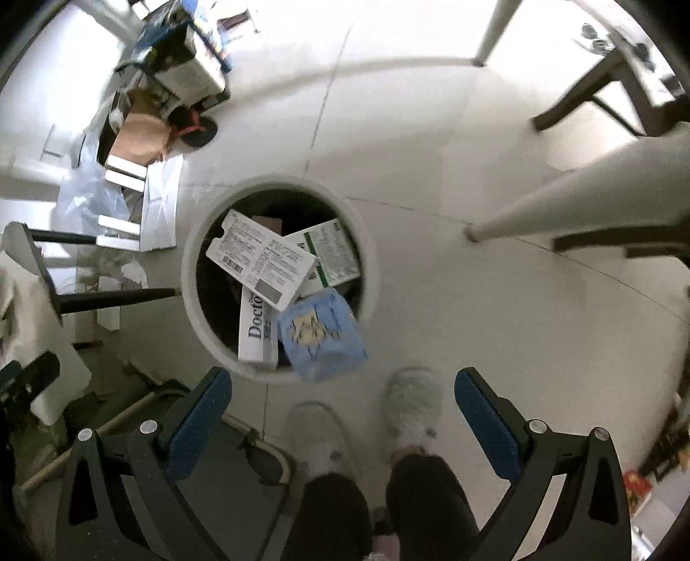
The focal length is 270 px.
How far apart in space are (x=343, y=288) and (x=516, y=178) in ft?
1.731

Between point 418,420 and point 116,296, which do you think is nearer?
point 116,296

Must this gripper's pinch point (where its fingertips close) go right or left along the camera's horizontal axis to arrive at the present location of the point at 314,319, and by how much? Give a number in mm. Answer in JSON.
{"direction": "left", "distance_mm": 29}

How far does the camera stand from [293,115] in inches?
21.23

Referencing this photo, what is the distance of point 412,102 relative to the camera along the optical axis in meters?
0.510

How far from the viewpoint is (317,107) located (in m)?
0.533

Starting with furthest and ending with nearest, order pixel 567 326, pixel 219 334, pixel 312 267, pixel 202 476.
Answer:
pixel 567 326
pixel 202 476
pixel 219 334
pixel 312 267

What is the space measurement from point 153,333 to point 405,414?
0.685m

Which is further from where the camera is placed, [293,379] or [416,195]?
[416,195]

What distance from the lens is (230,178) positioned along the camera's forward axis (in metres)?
0.561

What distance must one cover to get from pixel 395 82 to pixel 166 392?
99.8 cm

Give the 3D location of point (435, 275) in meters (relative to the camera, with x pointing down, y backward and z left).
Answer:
(-0.036, -0.529, -0.193)

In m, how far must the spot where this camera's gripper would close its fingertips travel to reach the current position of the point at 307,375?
0.133

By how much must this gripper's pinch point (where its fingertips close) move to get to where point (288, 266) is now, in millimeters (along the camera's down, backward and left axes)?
(-65, -153, 60)

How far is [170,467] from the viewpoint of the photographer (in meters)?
0.054

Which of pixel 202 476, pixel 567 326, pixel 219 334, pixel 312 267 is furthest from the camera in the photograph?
pixel 567 326

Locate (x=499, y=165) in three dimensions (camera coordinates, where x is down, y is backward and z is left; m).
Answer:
(-0.303, -0.498, -0.371)

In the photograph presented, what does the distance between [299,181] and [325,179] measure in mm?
289

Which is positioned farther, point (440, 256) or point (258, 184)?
point (440, 256)

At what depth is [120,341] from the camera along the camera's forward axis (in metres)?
0.628

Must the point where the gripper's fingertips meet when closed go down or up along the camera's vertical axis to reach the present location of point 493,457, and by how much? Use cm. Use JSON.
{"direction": "down", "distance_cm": 2.2}

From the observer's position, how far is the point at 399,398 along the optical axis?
1.697 ft

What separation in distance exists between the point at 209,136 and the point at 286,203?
46.8cm

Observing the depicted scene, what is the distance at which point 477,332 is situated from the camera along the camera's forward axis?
0.526m

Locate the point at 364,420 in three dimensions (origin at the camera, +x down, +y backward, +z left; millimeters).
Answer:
(290, -558, -49)

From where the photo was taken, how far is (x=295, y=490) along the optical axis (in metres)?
0.544

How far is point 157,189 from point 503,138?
2.989ft
